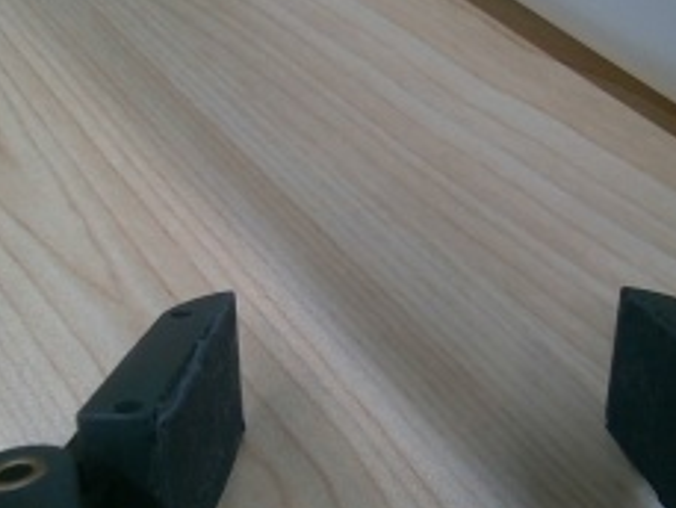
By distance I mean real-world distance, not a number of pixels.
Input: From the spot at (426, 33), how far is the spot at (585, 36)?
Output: The distance from the spot at (426, 33) to the spot at (585, 36) is 0.038 metres.
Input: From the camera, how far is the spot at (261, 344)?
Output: Measured from the camera, the spot at (261, 344) is 0.113 metres away.
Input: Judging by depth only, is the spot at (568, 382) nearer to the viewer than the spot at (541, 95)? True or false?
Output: true
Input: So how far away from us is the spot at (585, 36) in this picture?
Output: The range from the camera to the spot at (585, 36) is 0.137 metres.
